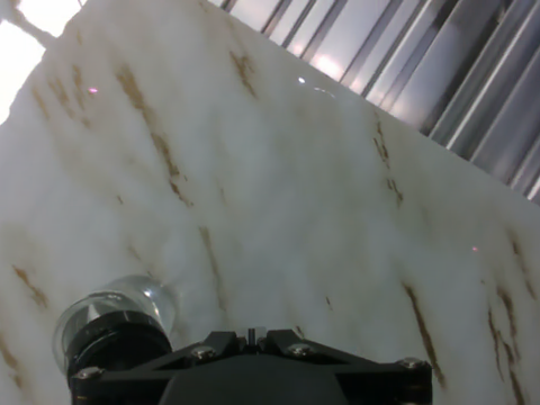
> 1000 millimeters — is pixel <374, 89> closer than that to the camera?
yes
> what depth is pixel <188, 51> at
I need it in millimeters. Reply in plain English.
Pixel <188, 51> lies at roughly 431 millimeters from the camera.
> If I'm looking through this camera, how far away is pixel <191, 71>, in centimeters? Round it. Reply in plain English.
The z-distance from the camera to pixel <191, 71> is 43 centimeters.
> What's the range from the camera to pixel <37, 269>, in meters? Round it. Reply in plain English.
The distance from the camera to pixel <37, 269> is 0.42 meters.
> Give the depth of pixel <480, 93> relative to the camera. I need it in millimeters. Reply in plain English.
From where the picture was taken, pixel <480, 93> is about 441 millimeters away.
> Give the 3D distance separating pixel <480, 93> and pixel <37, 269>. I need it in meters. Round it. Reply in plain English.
Measured point to point, pixel <480, 93> and pixel <37, 269> are 0.40 meters apart.
